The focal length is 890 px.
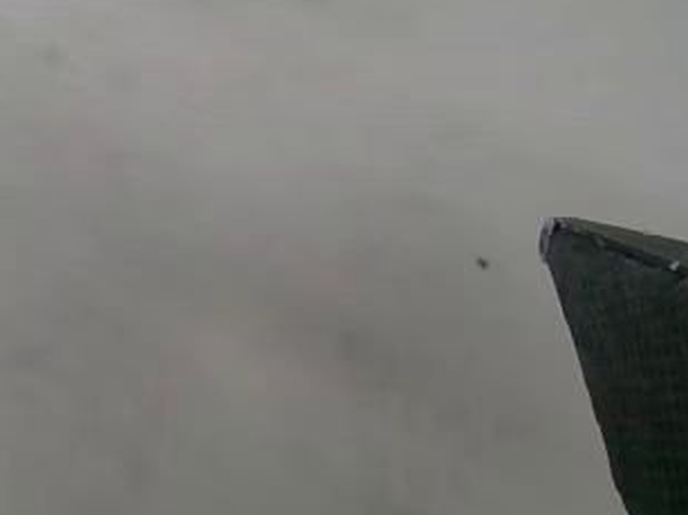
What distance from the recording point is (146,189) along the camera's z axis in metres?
0.158

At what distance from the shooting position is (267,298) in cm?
14.8

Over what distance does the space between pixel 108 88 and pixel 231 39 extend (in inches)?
1.10

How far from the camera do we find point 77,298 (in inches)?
5.67

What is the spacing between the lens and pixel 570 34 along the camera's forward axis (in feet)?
0.616

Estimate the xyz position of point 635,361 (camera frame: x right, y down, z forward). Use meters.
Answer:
(0.027, 0.010, 0.089)

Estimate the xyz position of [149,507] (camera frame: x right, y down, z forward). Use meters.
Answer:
(-0.028, 0.036, 0.127)

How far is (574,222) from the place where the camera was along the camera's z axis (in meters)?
0.104

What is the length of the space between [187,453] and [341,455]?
0.076 feet

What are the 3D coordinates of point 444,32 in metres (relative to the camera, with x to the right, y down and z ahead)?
(0.021, -0.047, 0.185)

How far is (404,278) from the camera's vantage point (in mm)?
151

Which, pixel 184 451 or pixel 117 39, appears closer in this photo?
pixel 184 451

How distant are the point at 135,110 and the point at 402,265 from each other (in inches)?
2.37

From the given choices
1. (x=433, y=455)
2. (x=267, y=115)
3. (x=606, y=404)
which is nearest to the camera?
(x=606, y=404)

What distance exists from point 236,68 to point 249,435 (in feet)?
0.253

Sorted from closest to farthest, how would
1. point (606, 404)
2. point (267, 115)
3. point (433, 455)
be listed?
point (606, 404) → point (433, 455) → point (267, 115)

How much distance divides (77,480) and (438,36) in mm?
113

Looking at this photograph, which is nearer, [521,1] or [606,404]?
[606,404]

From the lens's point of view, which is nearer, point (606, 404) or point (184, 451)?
point (606, 404)

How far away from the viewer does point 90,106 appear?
0.549ft

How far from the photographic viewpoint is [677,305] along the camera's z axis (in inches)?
3.23

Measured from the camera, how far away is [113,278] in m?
0.147
